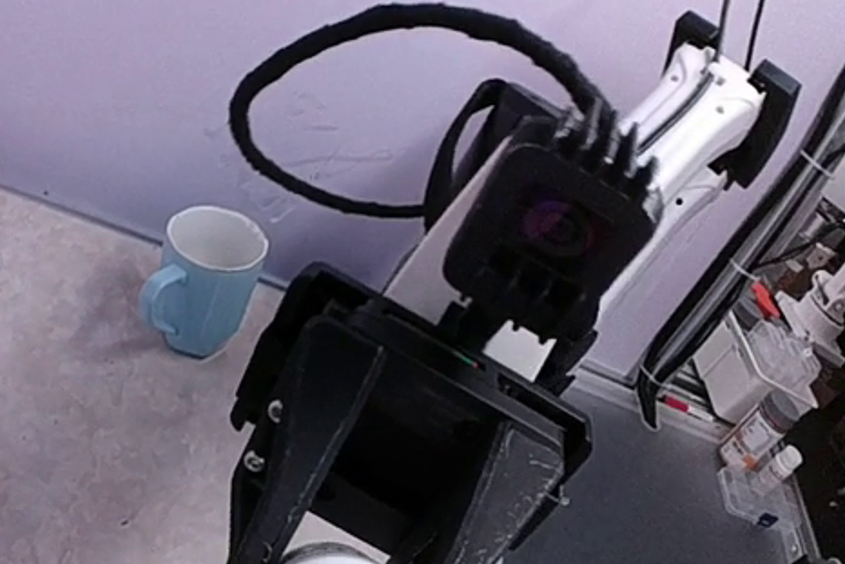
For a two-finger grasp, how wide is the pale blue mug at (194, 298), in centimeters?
7.6 centimeters
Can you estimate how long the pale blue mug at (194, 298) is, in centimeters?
12.4 centimeters
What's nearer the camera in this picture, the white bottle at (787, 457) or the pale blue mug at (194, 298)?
the pale blue mug
